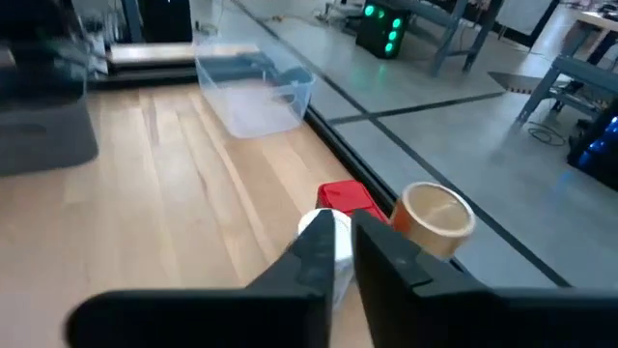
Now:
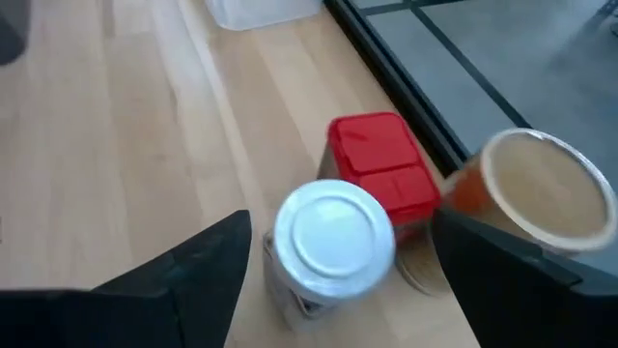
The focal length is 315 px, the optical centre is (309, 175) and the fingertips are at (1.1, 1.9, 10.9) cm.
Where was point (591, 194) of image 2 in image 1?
[461, 211]
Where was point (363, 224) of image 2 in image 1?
[344, 229]
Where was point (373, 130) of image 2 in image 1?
[344, 189]
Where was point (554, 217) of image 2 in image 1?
[442, 222]
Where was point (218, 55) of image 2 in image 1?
[233, 155]
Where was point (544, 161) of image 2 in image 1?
[436, 197]
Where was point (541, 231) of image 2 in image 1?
[436, 229]
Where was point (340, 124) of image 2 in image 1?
[325, 186]
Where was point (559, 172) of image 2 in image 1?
[445, 202]
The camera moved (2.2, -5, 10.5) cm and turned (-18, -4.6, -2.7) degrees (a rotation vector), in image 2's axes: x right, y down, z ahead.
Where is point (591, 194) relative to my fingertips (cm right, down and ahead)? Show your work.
In image 1: (461, 211)
Lens distortion: small
With the camera's turn undone = (461, 211) rotated by (18, 4.6, 2.7) degrees = (496, 119)
Shift in x = 496 - 591 = -95 px
Pixels from centre = 496 - 309 = 187 px
Depth = (focal length · move right - pixels from centre · move ahead) / shift = (315 · 2.2 - 187 · 10.5) / (-95) = (693 - 1963.5) / (-95) = -1270.5 / (-95) = 13.4 cm
Right of the camera ≈ 12.2 cm
Down from the camera ≈ 0.8 cm
From the fingertips = (right, down, depth) - fingertips = (12.2, 0.8, 13.4) - (1.1, 1.9, 10.9) = (11.1, -1.1, 2.5) cm
Between the fingers? no
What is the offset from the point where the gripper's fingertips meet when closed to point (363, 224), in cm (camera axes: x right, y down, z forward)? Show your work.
In image 1: (344, 229)
Lens distortion: small
With the camera's turn undone = (344, 229) rotated by (18, 4.6, 2.7) degrees = (370, 131)
Shift in y = 131 - 224 = -93 px
Pixels from centre = 131 - 175 = -44 px
Depth = (focal length · move down - pixels from centre · move ahead) / shift = (315 · (-5) - (-44) · 10.5) / (-93) = (-1575 - (-462)) / (-93) = -1113 / (-93) = 12.0 cm
Right of the camera = (x - centre x) · depth / focal length = (363 - 309) · 12.0 / 315 = 2.1 cm
Down from the camera = (y - centre y) · depth / focal length = (224 - 175) · 12.0 / 315 = 1.9 cm
From the fingertips = (right, down, depth) - fingertips = (2.1, 1.9, 12.0) - (1.1, 1.9, 10.9) = (1.0, 0.0, 1.1) cm
Between the fingers? maybe
